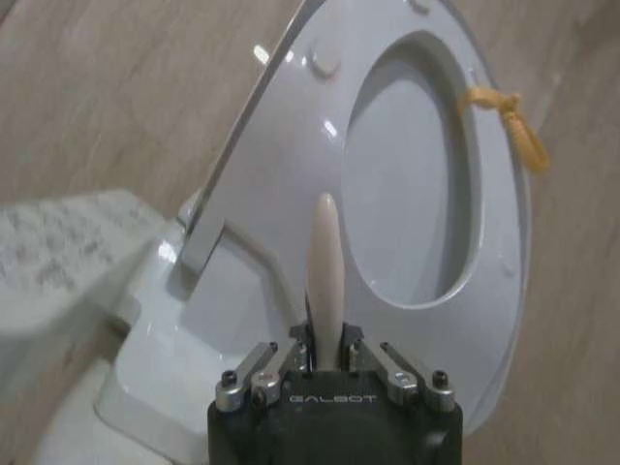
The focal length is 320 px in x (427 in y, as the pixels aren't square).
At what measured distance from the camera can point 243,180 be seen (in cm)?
29.7

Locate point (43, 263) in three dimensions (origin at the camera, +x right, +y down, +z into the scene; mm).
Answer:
(-155, 11, 178)

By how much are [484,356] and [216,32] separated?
0.599 m

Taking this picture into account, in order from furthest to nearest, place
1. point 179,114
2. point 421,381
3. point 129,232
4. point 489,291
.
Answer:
point 179,114
point 489,291
point 129,232
point 421,381

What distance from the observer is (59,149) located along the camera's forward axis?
1.611 feet

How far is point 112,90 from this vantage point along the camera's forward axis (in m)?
0.522

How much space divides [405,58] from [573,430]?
1.823 ft

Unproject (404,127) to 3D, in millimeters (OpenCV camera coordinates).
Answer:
(133, -121, 454)

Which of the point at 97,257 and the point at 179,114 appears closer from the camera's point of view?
the point at 97,257

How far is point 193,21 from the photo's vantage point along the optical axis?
1.886ft

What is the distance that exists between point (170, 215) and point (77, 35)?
25.8 centimetres

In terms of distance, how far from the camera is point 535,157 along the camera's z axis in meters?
0.469

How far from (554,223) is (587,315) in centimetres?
20.5

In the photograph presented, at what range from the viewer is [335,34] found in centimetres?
35.2

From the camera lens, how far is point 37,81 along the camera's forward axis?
19.01 inches

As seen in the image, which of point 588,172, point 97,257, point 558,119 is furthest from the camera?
point 558,119

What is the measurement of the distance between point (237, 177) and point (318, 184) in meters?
0.077

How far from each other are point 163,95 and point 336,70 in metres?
0.365

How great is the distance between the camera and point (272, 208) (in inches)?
11.98

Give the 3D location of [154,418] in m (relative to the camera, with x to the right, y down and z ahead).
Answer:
(-0.128, 0.109, 0.251)

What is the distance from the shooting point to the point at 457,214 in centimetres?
44.9

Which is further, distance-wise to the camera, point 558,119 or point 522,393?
point 558,119

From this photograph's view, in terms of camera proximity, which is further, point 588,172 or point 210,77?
point 588,172
